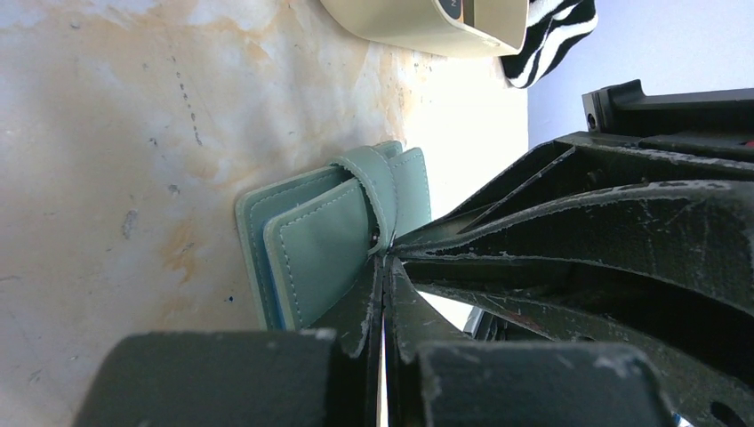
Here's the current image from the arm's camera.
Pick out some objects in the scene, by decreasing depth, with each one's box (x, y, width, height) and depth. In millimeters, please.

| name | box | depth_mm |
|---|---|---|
| black white striped cloth | [501, 0, 97, 88] | 381 |
| beige plastic container | [321, 0, 207, 58] | 247 |

